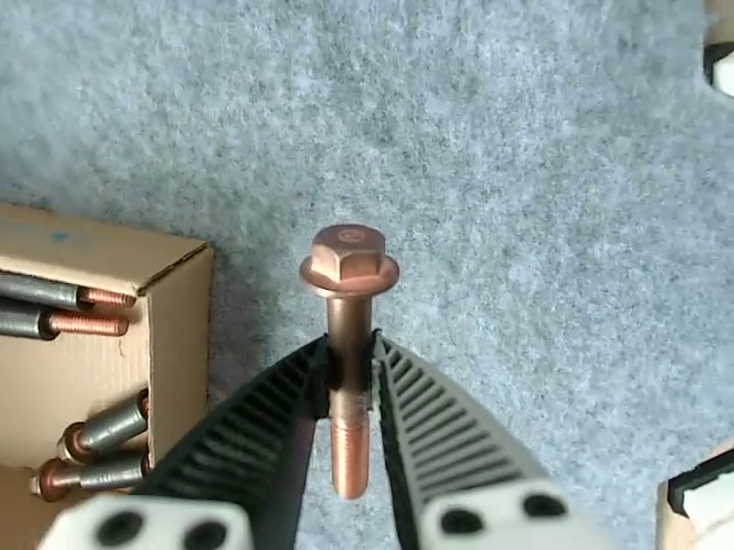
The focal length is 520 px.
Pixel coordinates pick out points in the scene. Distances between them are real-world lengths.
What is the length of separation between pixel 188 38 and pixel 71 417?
189 mm

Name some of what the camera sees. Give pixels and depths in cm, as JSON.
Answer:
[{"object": "cardboard box", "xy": [176, 332], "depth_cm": 20.0}, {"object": "copper bolt", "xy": [350, 267], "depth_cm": 11.1}]

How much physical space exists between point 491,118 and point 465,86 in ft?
0.048

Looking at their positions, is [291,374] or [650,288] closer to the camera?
[291,374]

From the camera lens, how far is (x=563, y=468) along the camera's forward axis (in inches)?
9.19

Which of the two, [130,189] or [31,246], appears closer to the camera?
[31,246]

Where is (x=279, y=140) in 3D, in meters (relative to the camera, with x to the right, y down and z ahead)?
(-0.033, -0.051, 0.197)

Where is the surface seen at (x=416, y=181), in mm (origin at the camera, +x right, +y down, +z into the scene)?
(19, -36, 197)

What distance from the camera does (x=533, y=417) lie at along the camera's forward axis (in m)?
0.227

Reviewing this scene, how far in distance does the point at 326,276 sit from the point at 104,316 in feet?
0.505

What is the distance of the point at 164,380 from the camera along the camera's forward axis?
198mm

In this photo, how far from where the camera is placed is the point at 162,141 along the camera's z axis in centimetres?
20.2

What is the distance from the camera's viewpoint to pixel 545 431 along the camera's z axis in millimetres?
228

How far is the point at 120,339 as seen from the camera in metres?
0.236

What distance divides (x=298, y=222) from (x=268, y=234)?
0.045 ft

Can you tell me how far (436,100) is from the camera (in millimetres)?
185

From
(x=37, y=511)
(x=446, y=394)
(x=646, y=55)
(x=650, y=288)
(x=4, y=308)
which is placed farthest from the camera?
(x=37, y=511)

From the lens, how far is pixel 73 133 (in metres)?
0.205
